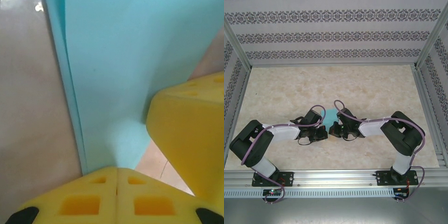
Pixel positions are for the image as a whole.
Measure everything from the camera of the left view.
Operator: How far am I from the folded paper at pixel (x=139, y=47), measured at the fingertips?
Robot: 49 millimetres
